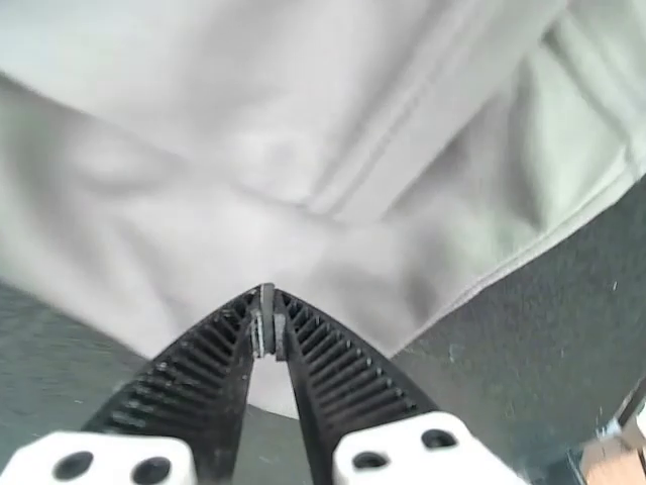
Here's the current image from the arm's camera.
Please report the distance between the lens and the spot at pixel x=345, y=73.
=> about 13.1 centimeters
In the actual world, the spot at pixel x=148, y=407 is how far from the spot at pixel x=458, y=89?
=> about 11.4 centimeters
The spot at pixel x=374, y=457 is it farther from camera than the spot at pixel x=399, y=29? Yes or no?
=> no
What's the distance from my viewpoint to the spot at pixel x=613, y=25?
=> about 12.6 centimeters
